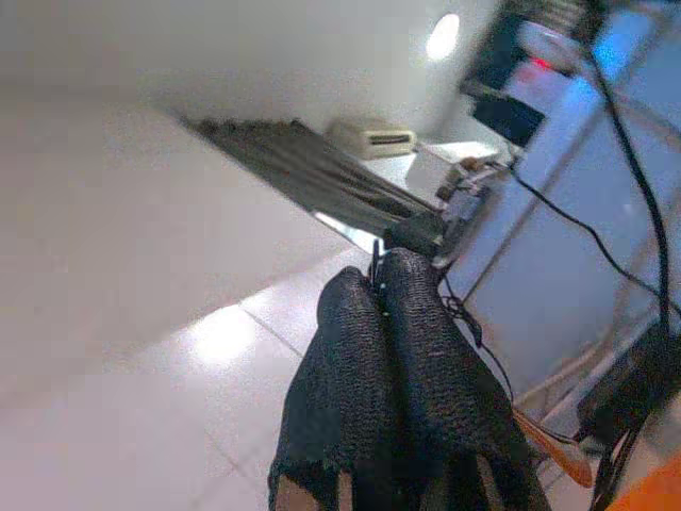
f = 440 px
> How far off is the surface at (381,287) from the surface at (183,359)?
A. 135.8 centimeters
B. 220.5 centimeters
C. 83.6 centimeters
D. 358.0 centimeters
C.
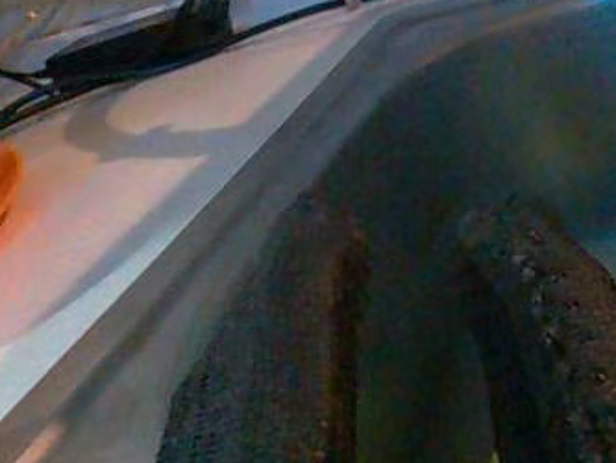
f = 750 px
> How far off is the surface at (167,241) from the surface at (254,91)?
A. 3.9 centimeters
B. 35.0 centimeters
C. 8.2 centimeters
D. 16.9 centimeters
D.
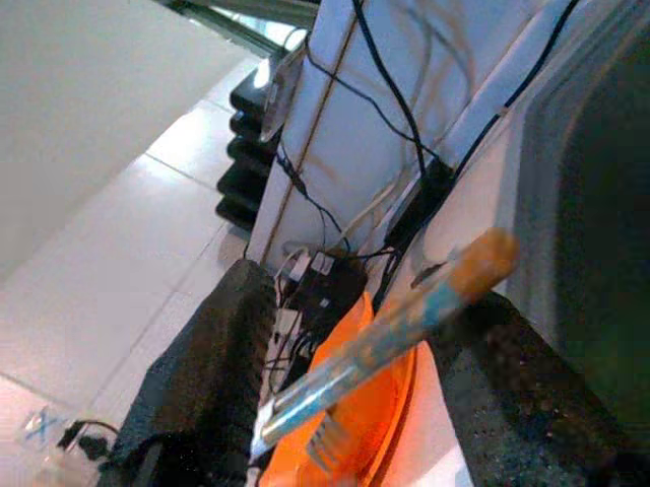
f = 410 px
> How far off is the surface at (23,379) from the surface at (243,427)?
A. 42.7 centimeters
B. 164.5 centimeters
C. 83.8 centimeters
C.
